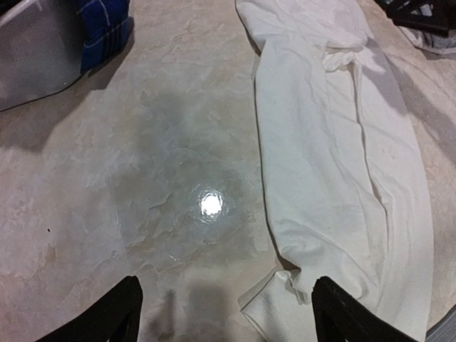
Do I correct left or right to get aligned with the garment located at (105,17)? The answer is left.
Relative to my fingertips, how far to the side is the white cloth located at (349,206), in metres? About 0.13 metres right.
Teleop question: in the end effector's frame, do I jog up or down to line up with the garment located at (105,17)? You'd move up.
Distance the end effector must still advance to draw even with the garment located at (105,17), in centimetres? Something like 20 centimetres.
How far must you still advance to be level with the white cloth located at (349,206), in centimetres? Estimated 13 centimetres.
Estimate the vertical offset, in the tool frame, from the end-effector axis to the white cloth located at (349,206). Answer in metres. You'd move 0.05 metres down.
